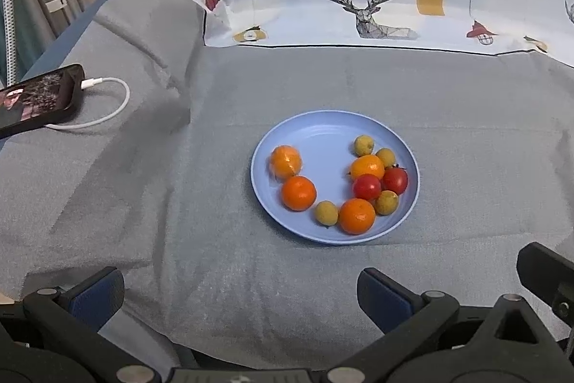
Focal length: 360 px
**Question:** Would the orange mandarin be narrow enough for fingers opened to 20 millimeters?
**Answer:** no

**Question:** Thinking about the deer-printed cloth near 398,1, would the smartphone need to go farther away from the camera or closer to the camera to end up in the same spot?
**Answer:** farther

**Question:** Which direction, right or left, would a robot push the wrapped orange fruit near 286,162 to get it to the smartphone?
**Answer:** left

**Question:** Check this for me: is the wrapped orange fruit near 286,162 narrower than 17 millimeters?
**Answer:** no

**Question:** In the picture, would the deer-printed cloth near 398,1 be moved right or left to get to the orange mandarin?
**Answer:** left

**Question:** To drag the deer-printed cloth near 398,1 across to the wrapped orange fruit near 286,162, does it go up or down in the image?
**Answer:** down

